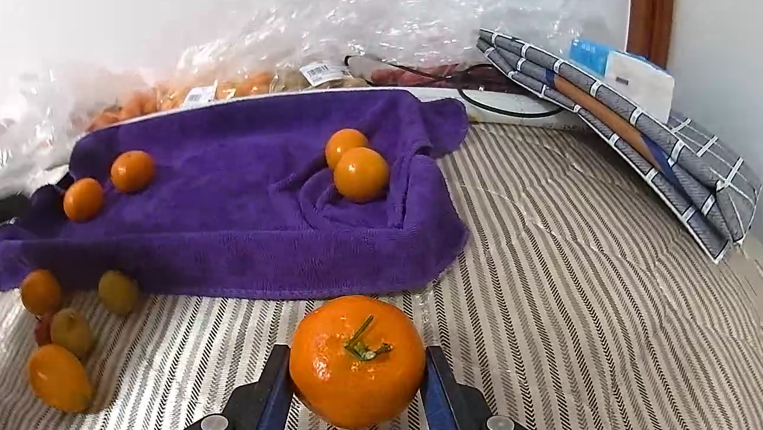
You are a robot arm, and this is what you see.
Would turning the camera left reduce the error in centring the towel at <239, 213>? yes
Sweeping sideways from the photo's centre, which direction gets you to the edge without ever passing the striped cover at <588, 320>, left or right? left
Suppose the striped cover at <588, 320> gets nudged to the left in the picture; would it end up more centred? yes
